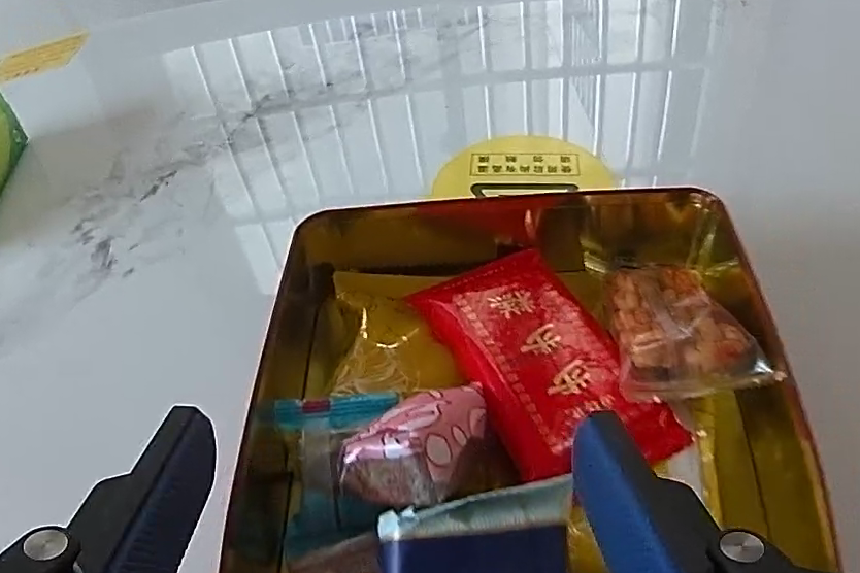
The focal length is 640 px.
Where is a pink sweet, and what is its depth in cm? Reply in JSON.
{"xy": [420, 444], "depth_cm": 17.8}
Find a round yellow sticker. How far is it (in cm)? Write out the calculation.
Location: (523, 171)
Endpoints: (438, 169), (601, 158)
Apparent span = sqrt((601 - 438)^2 + (169 - 158)^2) = 163 px
True span ≈ 9.1 cm
Distance = focal length * true span / apparent span = 640 * 9.1 / 163 = 35.7 cm
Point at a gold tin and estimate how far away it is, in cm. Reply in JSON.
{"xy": [275, 377], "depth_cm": 21.5}
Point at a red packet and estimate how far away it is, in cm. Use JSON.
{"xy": [543, 367], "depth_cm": 21.1}
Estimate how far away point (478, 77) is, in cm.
40.7
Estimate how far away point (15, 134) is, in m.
0.432
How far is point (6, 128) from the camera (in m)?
0.416
